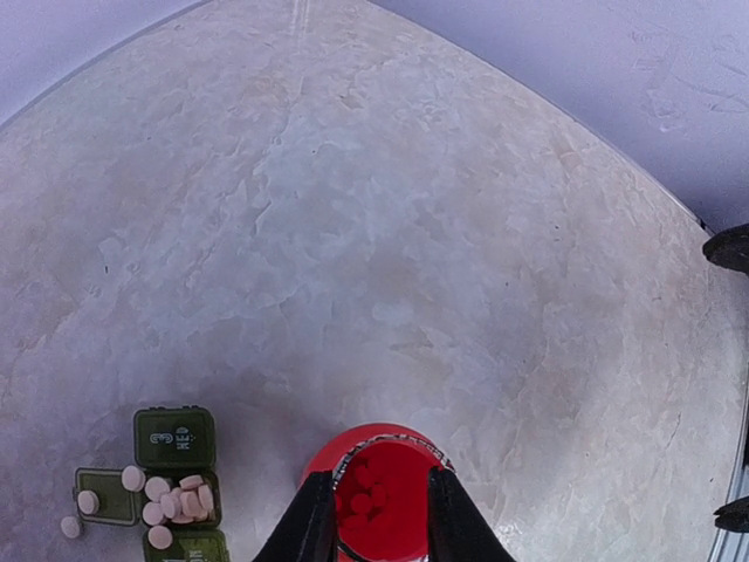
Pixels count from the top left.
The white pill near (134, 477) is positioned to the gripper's left.
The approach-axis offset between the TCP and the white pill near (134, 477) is 3.7 cm.
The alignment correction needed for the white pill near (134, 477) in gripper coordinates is 11.3 cm to the left and 6.2 cm down.
